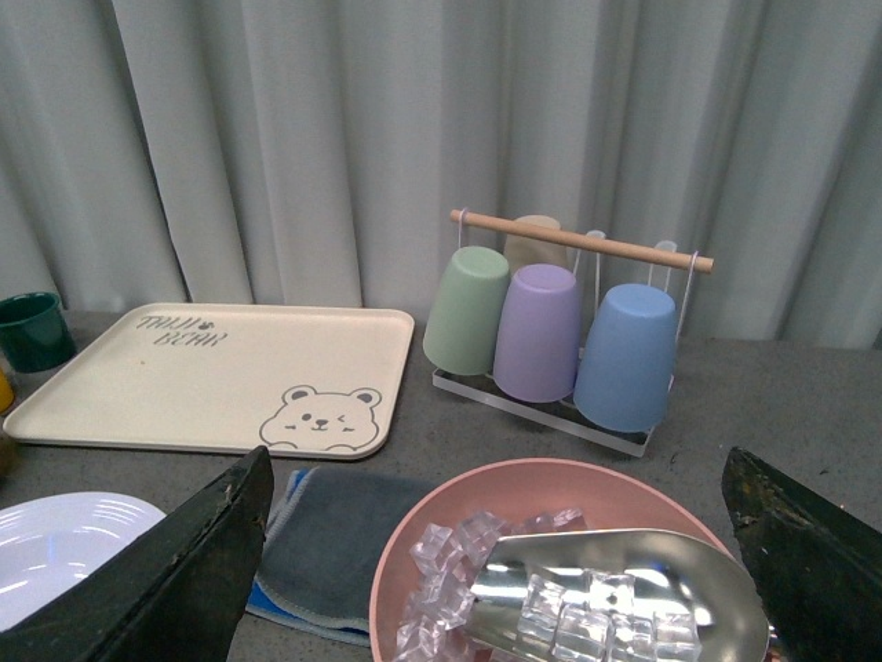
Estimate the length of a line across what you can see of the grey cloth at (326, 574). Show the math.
Real span ≈ 12.6 cm
Edges: (308, 631), (361, 472)
Apparent span = √((361 − 308)² + (631 − 472)²) = 168 px
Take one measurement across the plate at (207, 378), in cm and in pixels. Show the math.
Real span ≈ 38.9 cm
Edges: (59, 372), (399, 386)
Apparent span = √((399 − 59)² + (386 − 372)²) = 340 px
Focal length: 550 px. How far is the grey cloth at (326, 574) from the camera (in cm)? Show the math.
Depth = focal length × real span / apparent span = 550 × 12.6 / 168 = 41.2 cm
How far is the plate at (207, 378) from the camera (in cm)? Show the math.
Depth = focal length × real span / apparent span = 550 × 38.9 / 340 = 62.9 cm
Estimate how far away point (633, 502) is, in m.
0.34
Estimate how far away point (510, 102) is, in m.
0.60
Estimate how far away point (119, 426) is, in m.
0.55
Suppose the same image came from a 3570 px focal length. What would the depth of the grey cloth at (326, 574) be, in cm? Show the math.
Depth = focal length × real span / apparent span = 3570 × 12.6 / 168 = 267.8 cm
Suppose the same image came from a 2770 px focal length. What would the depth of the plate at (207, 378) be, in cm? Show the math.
Depth = focal length × real span / apparent span = 2770 × 38.9 / 340 = 316.9 cm
